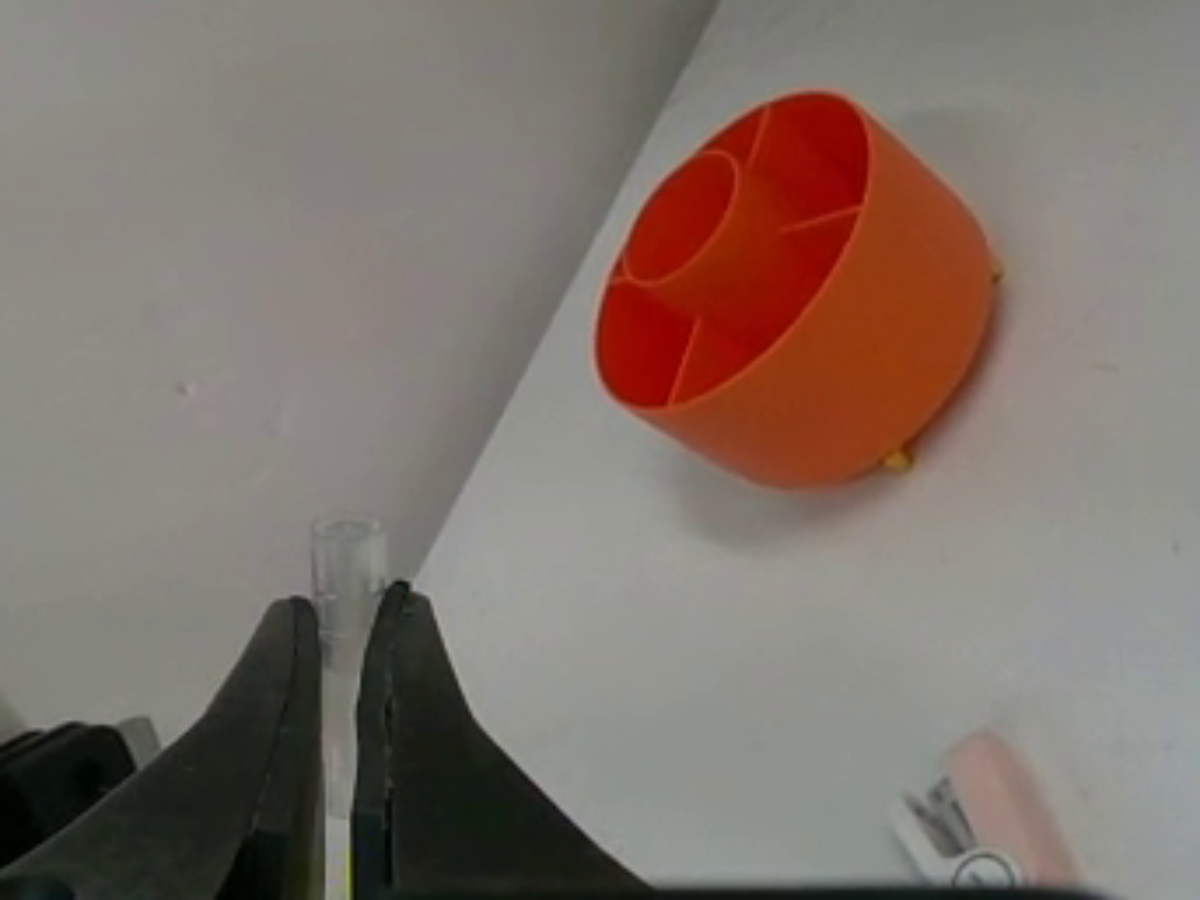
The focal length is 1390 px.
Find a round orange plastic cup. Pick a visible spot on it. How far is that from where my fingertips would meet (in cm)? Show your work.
Where the fingertips would meet: pixel (360, 627), depth ≈ 14.9 cm
Round orange plastic cup: pixel (795, 316), depth ≈ 53.6 cm
Forward = object depth - fingertip depth = 53.6 - 14.9 = 38.7 cm
Right of the fingertips ≈ 15.5 cm
Down from the fingertips ≈ -7.0 cm
Straight-line distance = sqrt(forward^2 + right^2 + down^2) = sqrt(38.7^2 + 15.5^2 + (-7.0)^2) = 42.3 cm
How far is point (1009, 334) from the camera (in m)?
0.535
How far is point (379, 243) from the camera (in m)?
0.839
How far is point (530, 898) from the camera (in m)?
0.034
